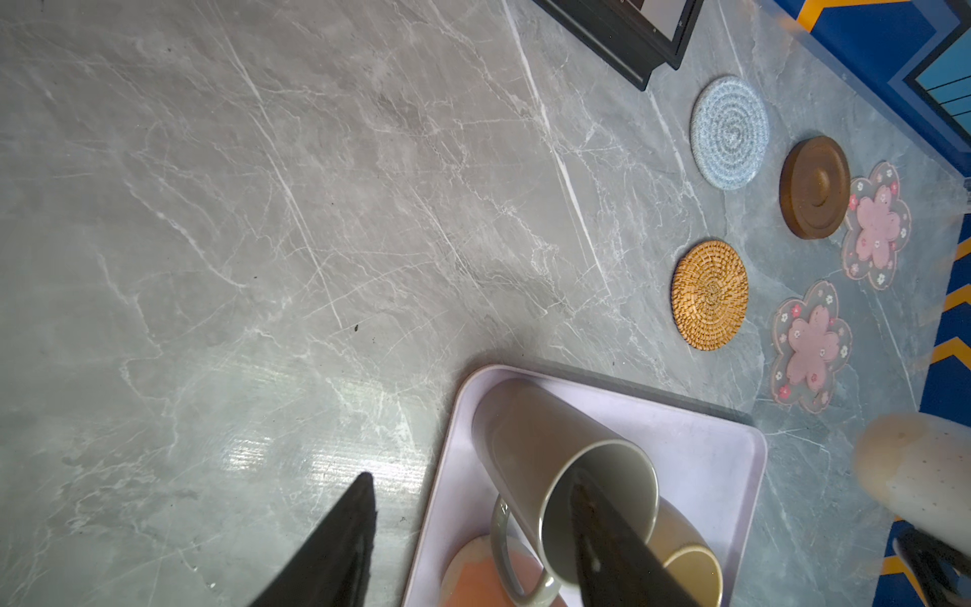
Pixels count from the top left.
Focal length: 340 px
**what's the forward distance to the tray at (706, 451) from the fingertips along the approach axis
[A] 31 cm
[B] 20 cm**
B

**Say whether the arm needs to shift left or right to align with the tray at (706, 451).
[A] right
[B] left**
A

